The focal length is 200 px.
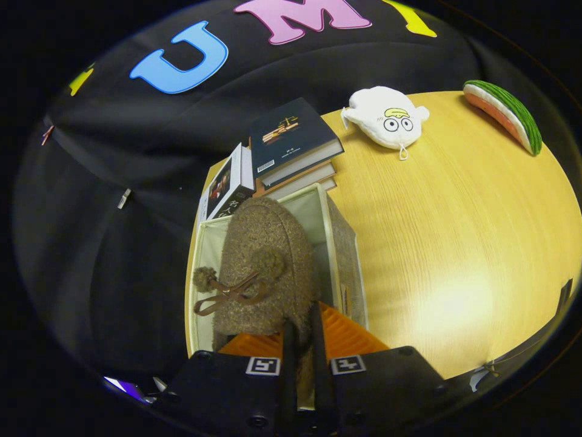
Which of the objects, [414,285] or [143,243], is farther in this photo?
[143,243]

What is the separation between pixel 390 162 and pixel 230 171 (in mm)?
358

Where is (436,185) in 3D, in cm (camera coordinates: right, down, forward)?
(26.7, -7.4, 29.4)

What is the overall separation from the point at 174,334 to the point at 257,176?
0.884 metres

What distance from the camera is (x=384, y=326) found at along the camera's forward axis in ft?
0.771

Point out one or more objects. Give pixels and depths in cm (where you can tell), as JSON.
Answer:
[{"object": "storage box", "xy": [334, 243], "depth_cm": 17.1}, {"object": "watermelon-slice toy", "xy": [507, 115]}, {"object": "brown fuzzy shoe", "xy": [265, 261], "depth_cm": 12.7}, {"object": "tabletop", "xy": [456, 243], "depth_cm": 23.1}]

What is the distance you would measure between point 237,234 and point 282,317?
0.078 meters

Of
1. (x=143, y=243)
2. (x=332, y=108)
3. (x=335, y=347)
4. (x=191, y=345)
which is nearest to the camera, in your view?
(x=335, y=347)

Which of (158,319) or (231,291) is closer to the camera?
(231,291)

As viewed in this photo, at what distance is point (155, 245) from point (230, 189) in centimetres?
68.9

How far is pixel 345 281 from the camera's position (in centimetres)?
17.1

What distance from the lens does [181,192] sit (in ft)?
2.764

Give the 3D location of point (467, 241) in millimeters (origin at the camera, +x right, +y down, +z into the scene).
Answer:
(276, 38, 220)

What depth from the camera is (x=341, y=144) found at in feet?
1.017

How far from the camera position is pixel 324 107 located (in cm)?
60.1

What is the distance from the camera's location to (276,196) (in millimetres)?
384

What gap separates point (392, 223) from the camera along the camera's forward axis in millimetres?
311

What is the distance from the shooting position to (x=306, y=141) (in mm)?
327
